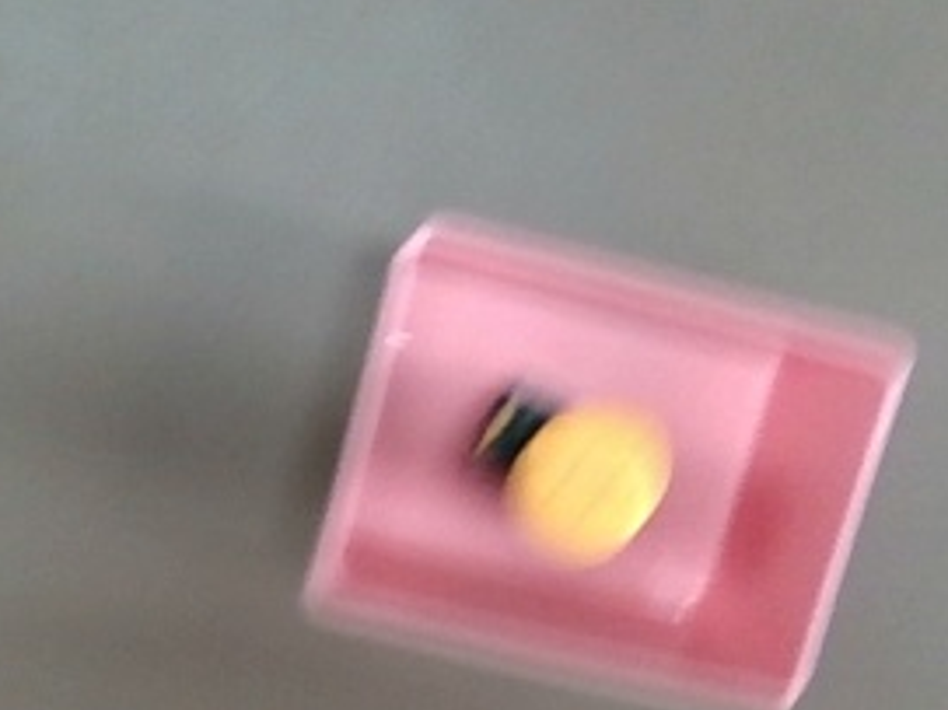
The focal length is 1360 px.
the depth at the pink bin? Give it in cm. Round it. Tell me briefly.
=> Along the camera's viewing axis, the pink bin is 43 cm out.
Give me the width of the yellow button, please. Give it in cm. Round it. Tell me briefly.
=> The estimated width of the yellow button is 5 cm.
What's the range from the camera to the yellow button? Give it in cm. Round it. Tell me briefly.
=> The yellow button appears at a camera distance of 36 cm.
